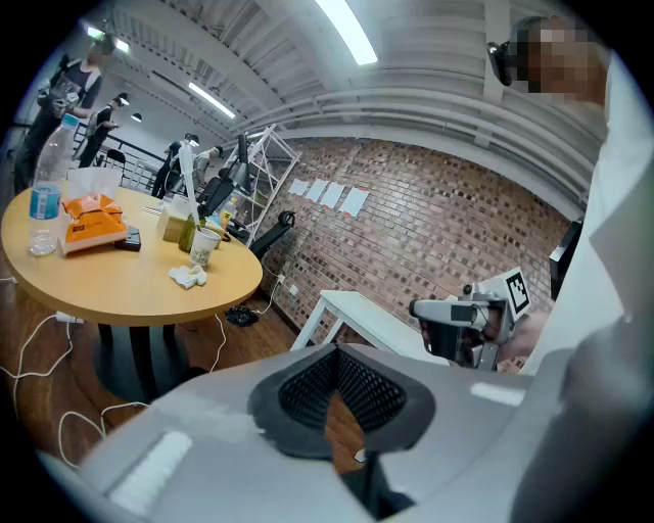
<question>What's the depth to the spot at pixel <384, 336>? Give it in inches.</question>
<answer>25.4 in</answer>
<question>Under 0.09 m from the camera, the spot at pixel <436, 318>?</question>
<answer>Nope</answer>
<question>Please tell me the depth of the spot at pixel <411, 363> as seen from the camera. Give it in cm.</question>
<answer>7.4 cm</answer>
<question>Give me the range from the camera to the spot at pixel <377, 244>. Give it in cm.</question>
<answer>133.8 cm</answer>
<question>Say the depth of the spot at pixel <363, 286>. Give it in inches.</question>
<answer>52.7 in</answer>
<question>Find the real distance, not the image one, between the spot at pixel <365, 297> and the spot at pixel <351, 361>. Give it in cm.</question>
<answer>121.9 cm</answer>
